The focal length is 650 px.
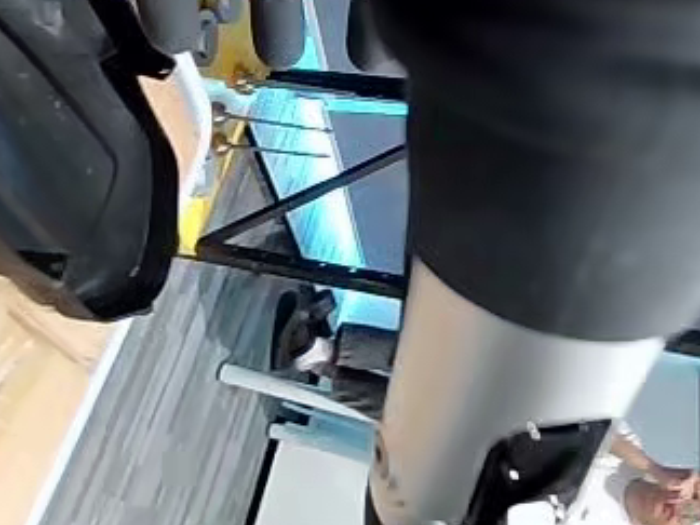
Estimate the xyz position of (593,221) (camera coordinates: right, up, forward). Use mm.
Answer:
(29, 5, 78)

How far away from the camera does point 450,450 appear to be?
0.135m

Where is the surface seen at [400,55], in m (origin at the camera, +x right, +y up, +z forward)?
(0.006, 0.024, 0.076)

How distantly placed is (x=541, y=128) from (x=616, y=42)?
0.041 feet

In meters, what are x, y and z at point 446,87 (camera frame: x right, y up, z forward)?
(0.011, 0.020, 0.073)

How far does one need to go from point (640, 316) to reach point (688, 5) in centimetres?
4.9

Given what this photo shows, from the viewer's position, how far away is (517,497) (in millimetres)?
143

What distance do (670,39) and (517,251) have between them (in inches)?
1.38

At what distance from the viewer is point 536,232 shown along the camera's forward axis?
83 millimetres

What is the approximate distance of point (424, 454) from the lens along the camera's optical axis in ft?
0.465

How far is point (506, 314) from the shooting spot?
97 millimetres

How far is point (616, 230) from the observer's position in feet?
0.257

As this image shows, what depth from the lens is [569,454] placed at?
0.425ft

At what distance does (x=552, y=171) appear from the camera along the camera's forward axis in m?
0.074

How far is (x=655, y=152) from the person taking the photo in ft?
0.224
